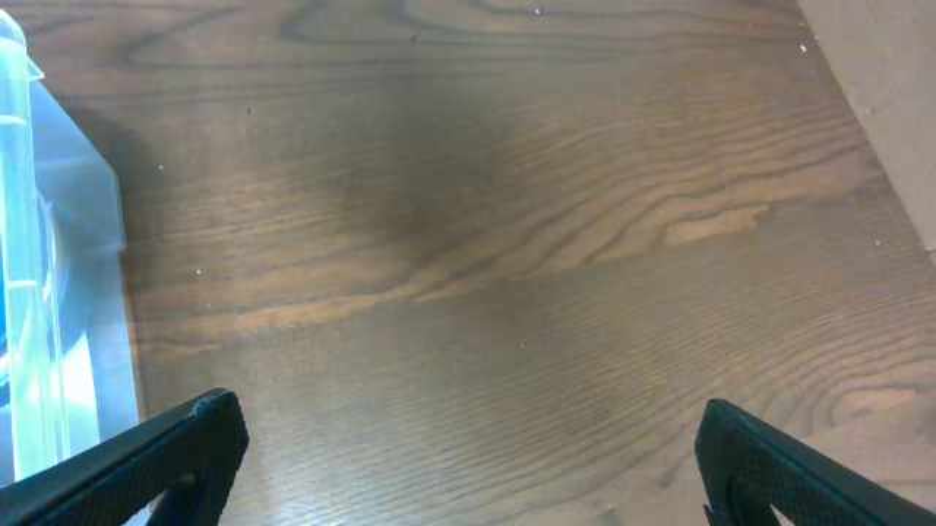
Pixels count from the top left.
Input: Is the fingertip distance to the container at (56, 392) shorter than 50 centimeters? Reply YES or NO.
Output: YES
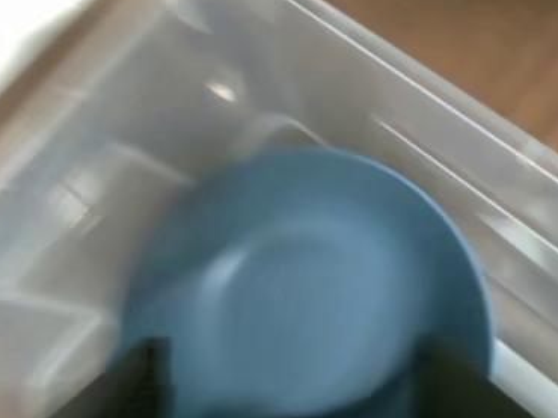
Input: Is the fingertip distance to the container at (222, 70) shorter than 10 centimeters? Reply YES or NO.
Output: NO
